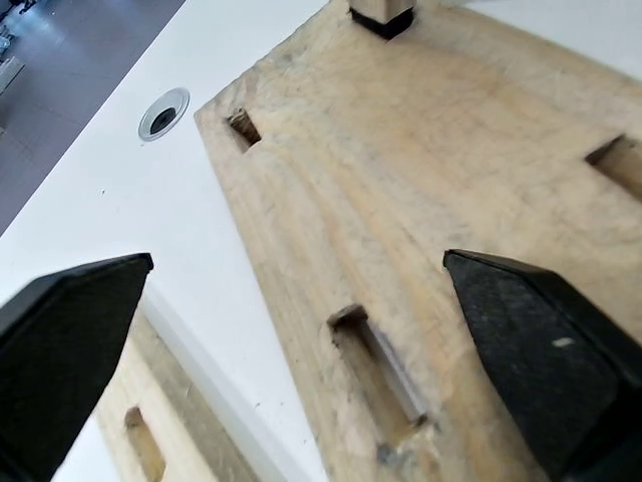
Query: Estimate how far from the lens the spot at pixel [614, 191] is.
a. 0.09 metres
b. 0.14 metres
c. 0.04 metres
d. 0.06 metres
Result: a.
Query: What distance is the spot at pixel [295, 373] from the camera at?
a. 0.10 metres
b. 0.06 metres
c. 0.04 metres
Result: a.
Query: From this vantage point, how far off is the spot at pixel [26, 286]?
a. 0.06 metres
b. 0.03 metres
Result: a.
Query: Depth estimate for the spot at pixel [186, 399], please.
a. 0.13 metres
b. 0.04 metres
c. 0.22 metres
d. 0.07 metres
Result: a.
Query: Report the point-to-point distance between the spot at pixel [614, 191] and the spot at pixel [108, 317].
a. 0.15 metres
b. 0.08 metres
c. 0.02 metres
d. 0.04 metres
Result: a.
Query: Which one is closer up, the spot at pixel [438, 138] or the spot at pixel [108, 317]?
a. the spot at pixel [108, 317]
b. the spot at pixel [438, 138]
Result: a.
Query: Along the viewing direction, how far away is the spot at pixel [238, 180]?
a. 0.21 metres
b. 0.14 metres
c. 0.10 metres
Result: b.
Query: Estimate the real-world distance between the spot at pixel [295, 373] and the spot at pixel [438, 138].
a. 0.10 metres
b. 0.38 metres
c. 0.19 metres
Result: a.
